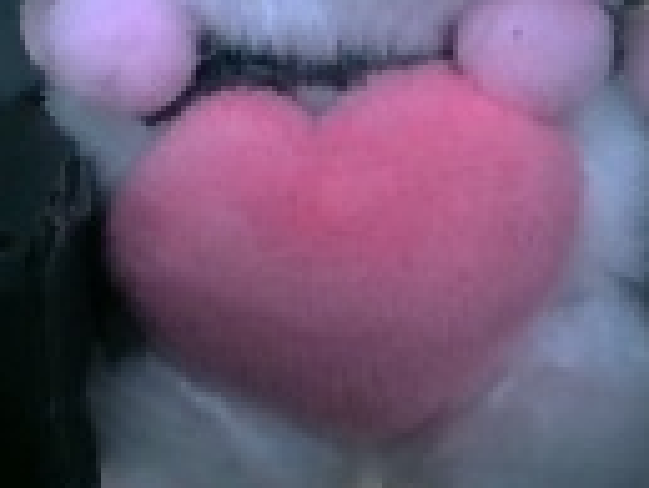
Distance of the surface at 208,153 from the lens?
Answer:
3.1 inches
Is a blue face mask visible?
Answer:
no
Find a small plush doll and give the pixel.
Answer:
349,17
